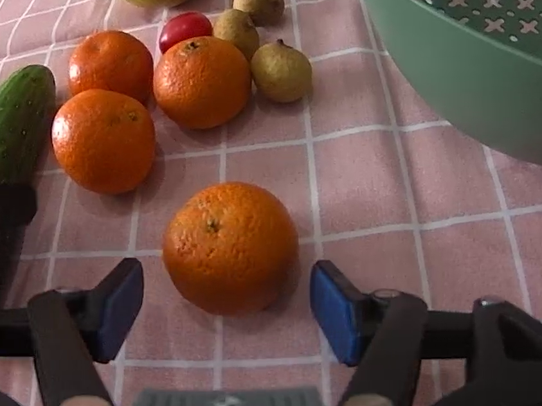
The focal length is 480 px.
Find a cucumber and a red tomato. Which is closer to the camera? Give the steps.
Cucumber: pixel (4, 144), depth ≈ 21.1 cm
Red tomato: pixel (190, 25), depth ≈ 23.5 cm
Comparison: 21.1 < 23.5
Answer: cucumber
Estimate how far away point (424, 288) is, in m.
0.159
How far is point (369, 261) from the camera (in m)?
0.170
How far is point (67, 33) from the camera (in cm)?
29.2
